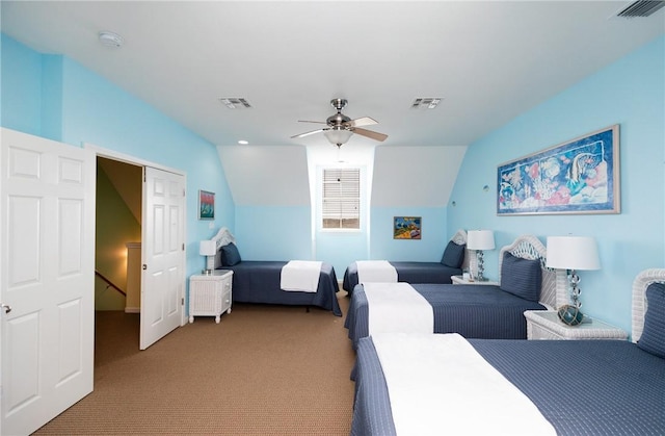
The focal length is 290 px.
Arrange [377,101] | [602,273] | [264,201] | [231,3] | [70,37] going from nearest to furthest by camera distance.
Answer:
[231,3] < [70,37] < [602,273] < [377,101] < [264,201]

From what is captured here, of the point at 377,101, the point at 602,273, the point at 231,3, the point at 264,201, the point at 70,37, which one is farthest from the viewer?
the point at 264,201

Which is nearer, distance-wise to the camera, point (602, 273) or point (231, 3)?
point (231, 3)

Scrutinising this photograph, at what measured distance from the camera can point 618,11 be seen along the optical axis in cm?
167

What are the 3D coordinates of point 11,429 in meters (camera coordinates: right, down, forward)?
(-1.98, 1.30, 1.77)

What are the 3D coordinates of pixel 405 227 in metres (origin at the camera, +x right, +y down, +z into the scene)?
(1.50, 0.19, 5.88)

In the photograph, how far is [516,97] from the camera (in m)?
2.89

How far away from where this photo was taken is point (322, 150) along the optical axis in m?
5.16

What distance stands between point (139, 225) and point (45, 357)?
2.92m

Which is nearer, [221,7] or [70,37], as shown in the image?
[221,7]

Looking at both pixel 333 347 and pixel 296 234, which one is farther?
pixel 296 234

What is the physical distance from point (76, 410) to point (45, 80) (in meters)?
2.48

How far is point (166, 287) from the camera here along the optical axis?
3.48m

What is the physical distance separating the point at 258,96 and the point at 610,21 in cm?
269

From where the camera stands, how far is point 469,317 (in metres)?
2.67

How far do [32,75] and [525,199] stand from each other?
4628 mm

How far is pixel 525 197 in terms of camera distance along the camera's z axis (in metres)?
3.25

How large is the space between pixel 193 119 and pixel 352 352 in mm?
3353

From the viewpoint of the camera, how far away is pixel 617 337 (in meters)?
2.09

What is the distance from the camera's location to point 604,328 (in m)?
2.14

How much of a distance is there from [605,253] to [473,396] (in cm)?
190

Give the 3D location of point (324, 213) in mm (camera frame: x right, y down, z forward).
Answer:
(-180, -96, 6609)

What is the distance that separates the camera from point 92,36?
1.95 metres
